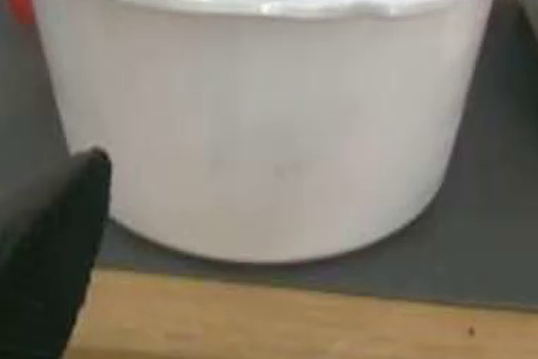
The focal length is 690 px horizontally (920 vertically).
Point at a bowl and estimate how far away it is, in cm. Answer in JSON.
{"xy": [261, 20], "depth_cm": 21.7}
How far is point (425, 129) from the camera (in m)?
0.267
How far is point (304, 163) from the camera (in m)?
0.247
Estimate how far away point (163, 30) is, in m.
0.225
